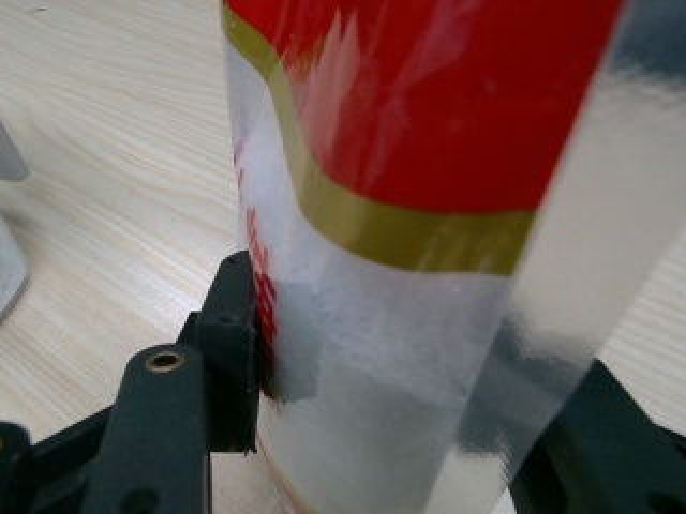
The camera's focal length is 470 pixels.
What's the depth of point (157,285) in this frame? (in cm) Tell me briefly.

Point (157,285) lies at roughly 21.8 centimeters from the camera.

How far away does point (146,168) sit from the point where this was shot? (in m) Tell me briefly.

Measured from the camera, point (146,168) is 0.279 meters away.

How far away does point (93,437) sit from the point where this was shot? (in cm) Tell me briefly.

The distance between the lens and point (93,437) is 6.3 centimeters.

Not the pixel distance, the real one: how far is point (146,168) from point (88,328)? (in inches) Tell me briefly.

The estimated distance from point (88,328) to point (146,168) is 4.7 inches.

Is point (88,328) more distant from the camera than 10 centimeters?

Yes

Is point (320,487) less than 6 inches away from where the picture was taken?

Yes

